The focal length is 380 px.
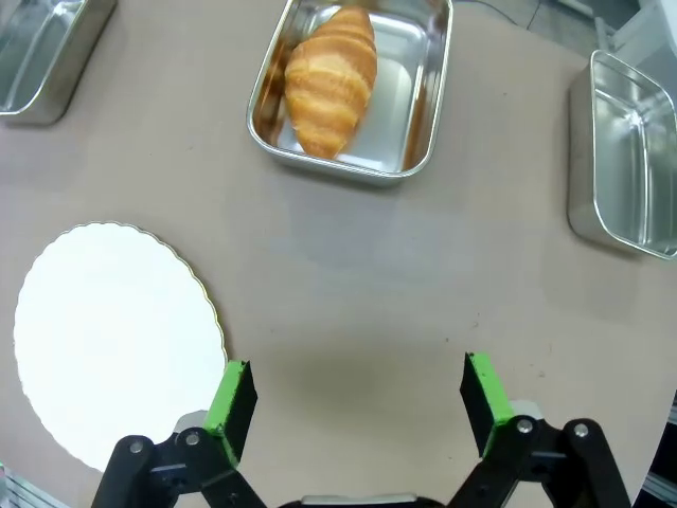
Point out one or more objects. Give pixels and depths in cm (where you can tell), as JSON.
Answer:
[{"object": "container", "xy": [417, 148]}, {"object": "bread", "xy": [330, 79], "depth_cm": 25.6}]

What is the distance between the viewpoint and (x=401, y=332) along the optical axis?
290 millimetres

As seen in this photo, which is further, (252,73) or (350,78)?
(252,73)

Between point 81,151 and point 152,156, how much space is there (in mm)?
82

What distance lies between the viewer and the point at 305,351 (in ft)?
0.94

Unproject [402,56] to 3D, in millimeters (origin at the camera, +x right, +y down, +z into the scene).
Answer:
(56, -176, 308)

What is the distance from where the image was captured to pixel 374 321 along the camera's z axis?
0.29 m

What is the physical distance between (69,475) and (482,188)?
1.575 feet

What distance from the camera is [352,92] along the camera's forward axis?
261 mm

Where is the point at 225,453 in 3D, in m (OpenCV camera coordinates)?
(-0.032, 0.055, 0.093)

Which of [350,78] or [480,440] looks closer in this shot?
[480,440]

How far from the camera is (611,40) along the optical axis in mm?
1224

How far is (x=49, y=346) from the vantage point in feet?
0.89

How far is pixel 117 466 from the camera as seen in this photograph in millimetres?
78

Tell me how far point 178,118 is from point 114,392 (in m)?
0.24

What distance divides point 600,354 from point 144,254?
41.0cm

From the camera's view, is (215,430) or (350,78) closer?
(215,430)

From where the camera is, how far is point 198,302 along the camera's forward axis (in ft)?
0.90
